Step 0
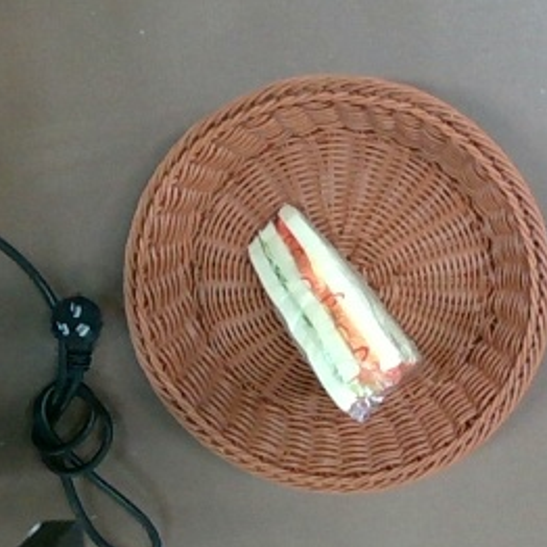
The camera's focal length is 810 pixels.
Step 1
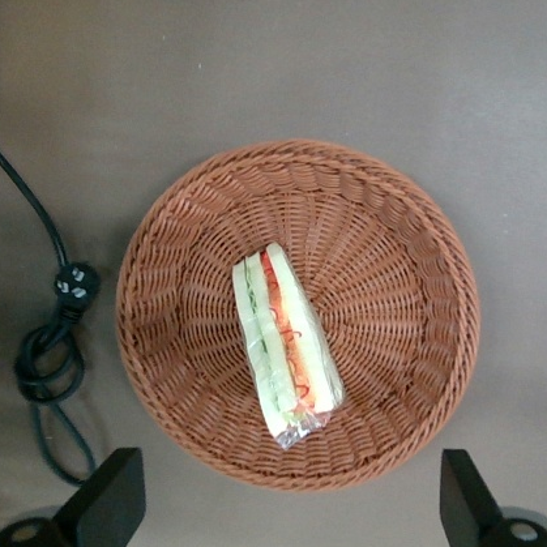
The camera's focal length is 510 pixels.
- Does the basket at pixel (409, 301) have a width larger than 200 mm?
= yes
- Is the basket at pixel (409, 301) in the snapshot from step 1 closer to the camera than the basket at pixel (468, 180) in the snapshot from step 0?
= yes
